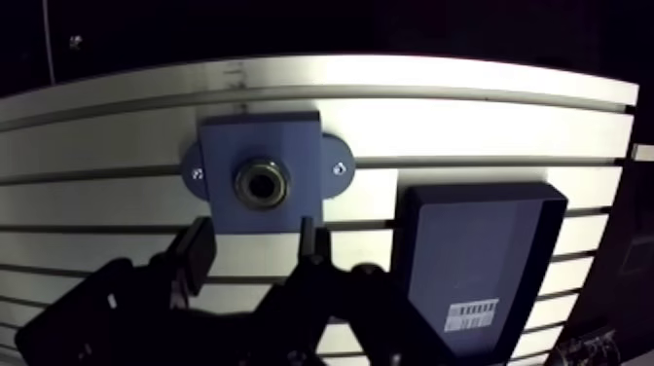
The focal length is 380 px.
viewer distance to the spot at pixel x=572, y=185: 11 inches
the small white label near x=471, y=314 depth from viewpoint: 12 inches
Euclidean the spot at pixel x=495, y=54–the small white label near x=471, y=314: 9 inches
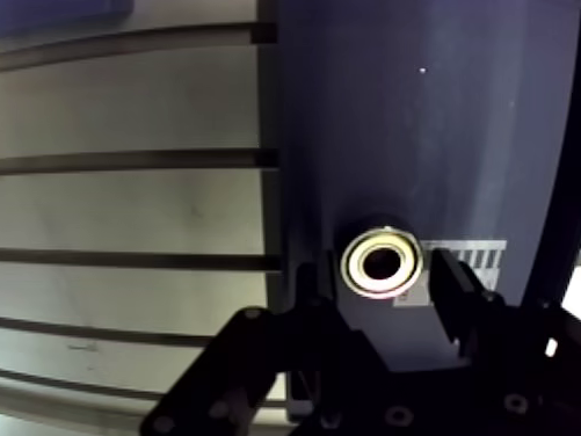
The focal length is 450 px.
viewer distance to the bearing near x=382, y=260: 7 inches
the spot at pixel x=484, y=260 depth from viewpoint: 7 inches
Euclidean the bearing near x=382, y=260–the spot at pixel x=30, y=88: 7 inches
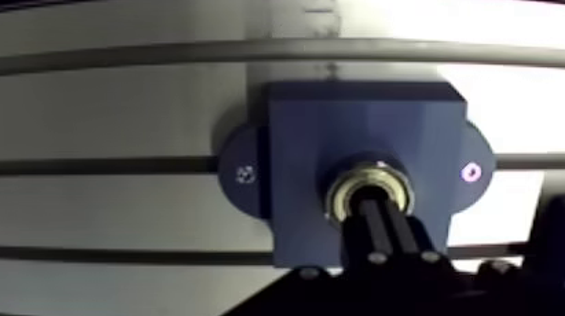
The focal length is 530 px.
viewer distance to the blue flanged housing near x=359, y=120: 8 inches
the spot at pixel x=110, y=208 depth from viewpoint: 9 inches
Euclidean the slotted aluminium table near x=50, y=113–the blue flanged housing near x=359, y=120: 5 inches
